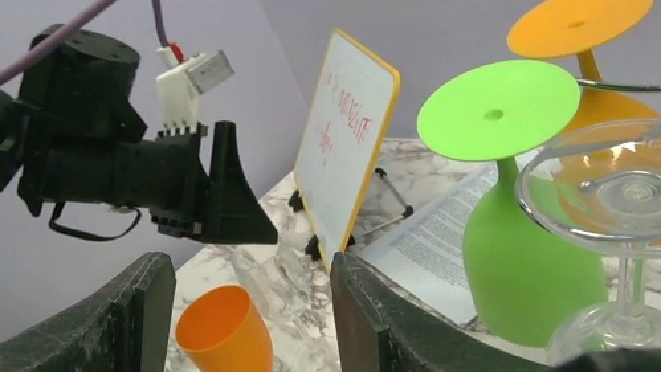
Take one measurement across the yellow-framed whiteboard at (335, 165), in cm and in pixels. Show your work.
Physical size ≈ 27.8 cm
Edge pixels: (316, 235), (369, 49)
Size in pixels = √((369 - 316)² + (235 - 49)²) = 193 px
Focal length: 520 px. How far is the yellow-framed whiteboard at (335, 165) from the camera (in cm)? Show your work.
Depth = focal length × physical size / size in pixels = 520 × 27.8 / 193 = 74.9 cm
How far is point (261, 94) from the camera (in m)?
1.060
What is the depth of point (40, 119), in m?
0.350
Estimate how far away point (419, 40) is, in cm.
81.5
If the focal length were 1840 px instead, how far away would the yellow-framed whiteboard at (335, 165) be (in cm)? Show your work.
Depth = focal length × physical size / size in pixels = 1840 × 27.8 / 193 = 265.0 cm
